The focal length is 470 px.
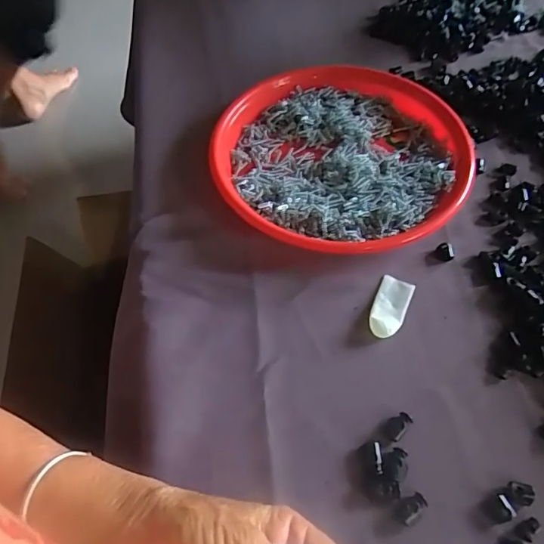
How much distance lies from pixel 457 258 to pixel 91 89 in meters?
1.542

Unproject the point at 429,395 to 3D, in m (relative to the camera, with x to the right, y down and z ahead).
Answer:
(0.113, 0.089, 0.338)

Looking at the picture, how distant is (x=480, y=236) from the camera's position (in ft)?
1.352

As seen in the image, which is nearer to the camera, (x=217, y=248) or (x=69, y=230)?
(x=217, y=248)

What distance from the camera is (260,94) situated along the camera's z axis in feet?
1.592

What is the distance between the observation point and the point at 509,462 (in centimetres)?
31.4

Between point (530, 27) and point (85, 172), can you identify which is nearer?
point (530, 27)

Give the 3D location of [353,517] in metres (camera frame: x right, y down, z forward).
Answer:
(0.052, 0.156, 0.299)

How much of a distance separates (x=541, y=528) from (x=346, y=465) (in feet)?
0.402

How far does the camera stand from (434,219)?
15.32 inches

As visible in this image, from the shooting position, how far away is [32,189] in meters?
1.126

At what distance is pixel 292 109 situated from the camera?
0.483m

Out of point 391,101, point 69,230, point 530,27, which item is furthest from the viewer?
point 69,230

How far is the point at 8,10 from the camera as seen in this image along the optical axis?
85.1 cm

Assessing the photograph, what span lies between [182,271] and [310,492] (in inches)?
7.82

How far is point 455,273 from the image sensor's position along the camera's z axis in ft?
1.289

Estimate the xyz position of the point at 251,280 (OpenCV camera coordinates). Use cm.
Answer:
(-1.7, 0.7, 39.1)

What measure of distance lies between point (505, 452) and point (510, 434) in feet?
0.044

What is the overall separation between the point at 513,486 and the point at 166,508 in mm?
219

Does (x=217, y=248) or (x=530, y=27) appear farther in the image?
(x=530, y=27)

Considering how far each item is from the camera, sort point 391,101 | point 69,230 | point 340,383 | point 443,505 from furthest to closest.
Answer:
point 69,230 > point 391,101 > point 340,383 > point 443,505

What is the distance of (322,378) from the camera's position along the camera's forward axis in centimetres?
34.7

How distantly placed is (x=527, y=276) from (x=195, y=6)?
0.561 m
